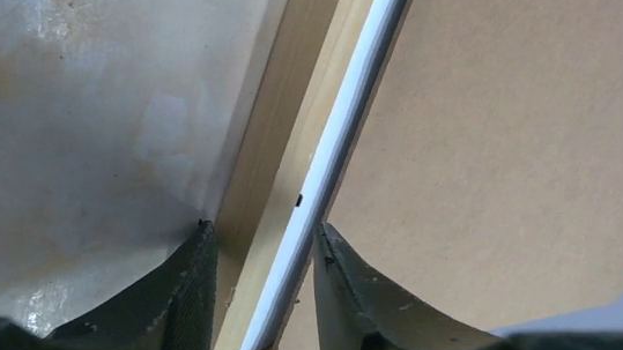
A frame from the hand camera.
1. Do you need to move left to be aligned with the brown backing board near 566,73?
no
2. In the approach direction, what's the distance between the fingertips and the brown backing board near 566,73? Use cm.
9
